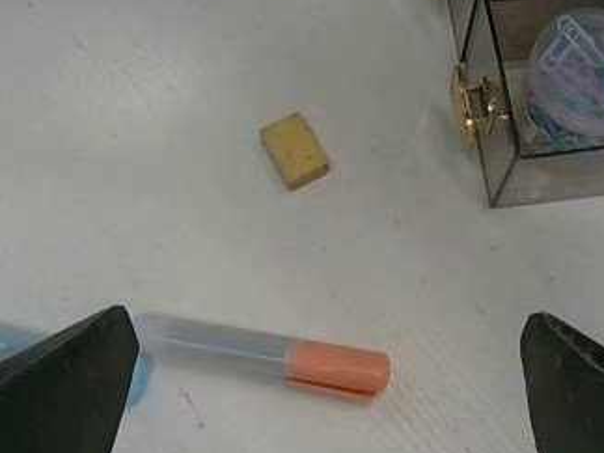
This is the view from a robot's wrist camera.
The off-center distance of the orange-capped marker at [265, 351] from the gripper centerline is 3.5 cm left.
Measured along the approach axis, the fingertips are short of the orange-capped marker at [265, 351] by 8.8 cm.
